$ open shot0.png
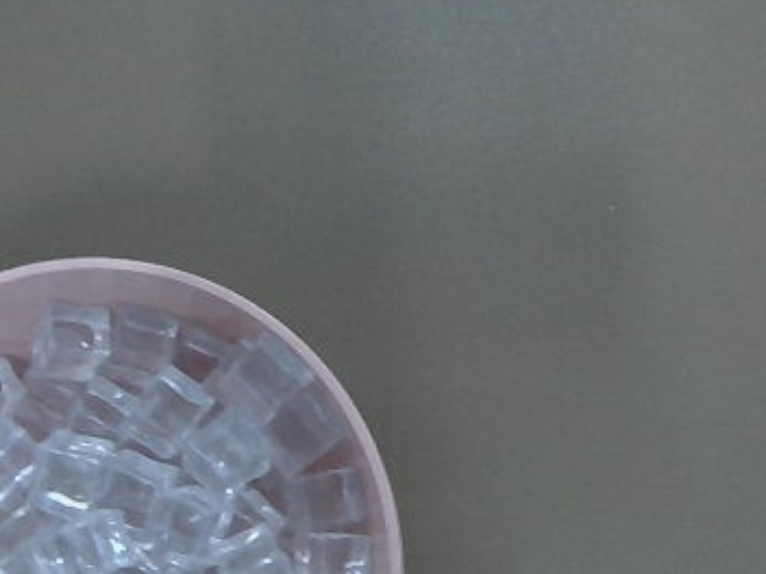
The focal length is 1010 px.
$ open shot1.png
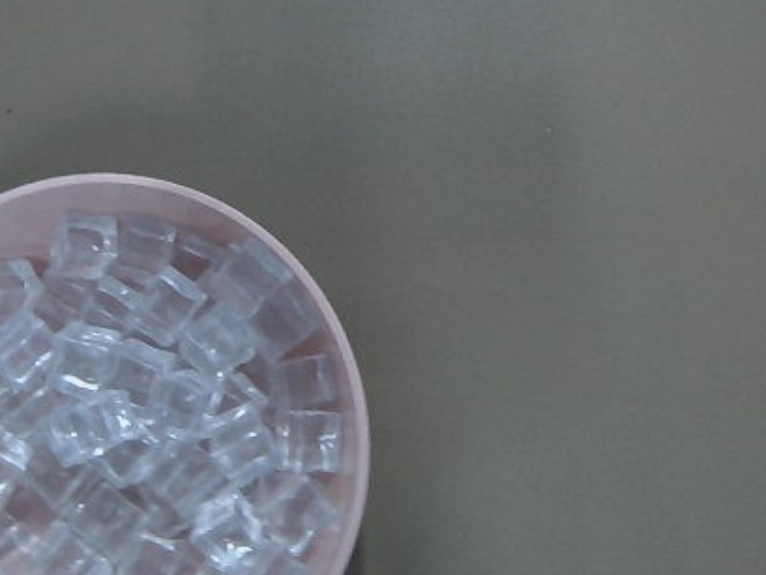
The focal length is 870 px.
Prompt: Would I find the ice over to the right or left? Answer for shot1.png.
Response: left

